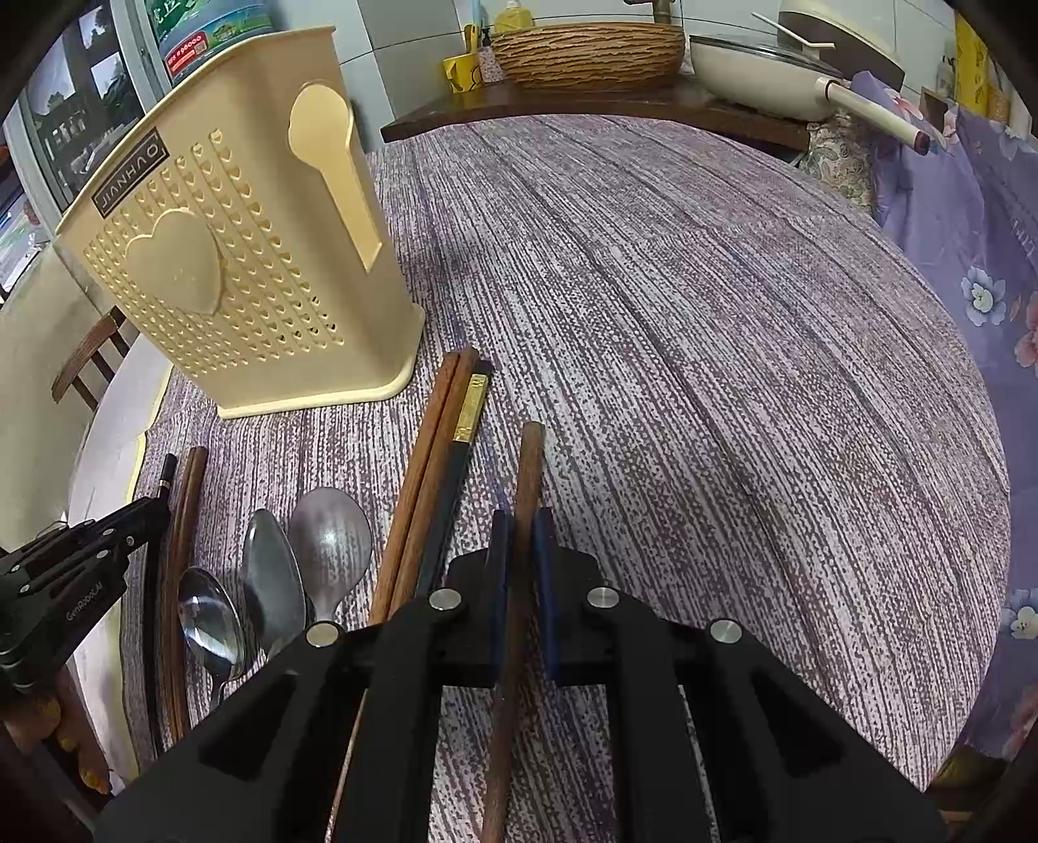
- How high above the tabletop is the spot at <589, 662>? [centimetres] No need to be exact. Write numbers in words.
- Five centimetres
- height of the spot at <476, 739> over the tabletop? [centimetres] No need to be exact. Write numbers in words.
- Zero centimetres
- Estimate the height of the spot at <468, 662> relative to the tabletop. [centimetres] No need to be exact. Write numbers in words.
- Five centimetres
